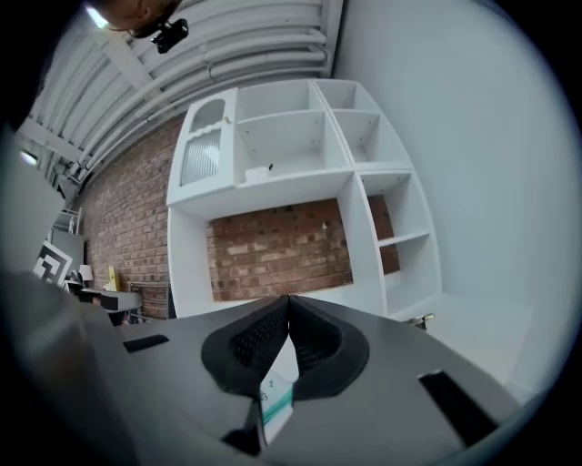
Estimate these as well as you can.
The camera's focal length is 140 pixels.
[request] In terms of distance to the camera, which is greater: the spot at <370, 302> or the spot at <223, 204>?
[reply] Looks like the spot at <223, 204>.
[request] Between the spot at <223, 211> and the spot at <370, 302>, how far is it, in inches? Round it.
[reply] I'd say 28 inches.
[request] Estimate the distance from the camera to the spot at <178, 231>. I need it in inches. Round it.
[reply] The spot at <178, 231> sits about 18 inches away.
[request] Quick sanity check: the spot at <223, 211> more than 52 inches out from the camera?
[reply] no
